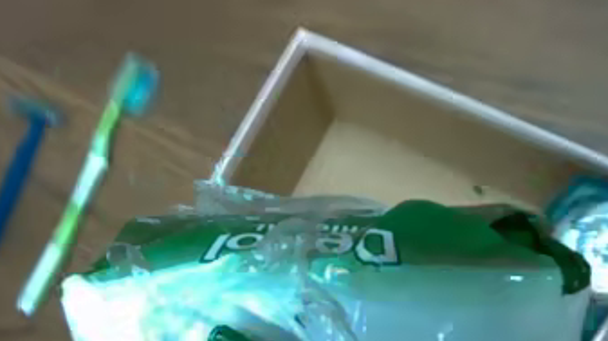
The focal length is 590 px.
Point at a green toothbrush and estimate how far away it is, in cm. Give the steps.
Location: (134, 82)
Opposite edges: (30, 314), (145, 61)
Apparent size = sqrt((145 - 30)^2 + (314 - 61)^2) = 278 px
Physical size: about 19.5 cm
Distance = focal length * physical size / apparent size = 590 * 19.5 / 278 = 41.4 cm
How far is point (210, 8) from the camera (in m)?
0.422
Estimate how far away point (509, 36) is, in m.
0.380
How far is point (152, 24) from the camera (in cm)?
42.7
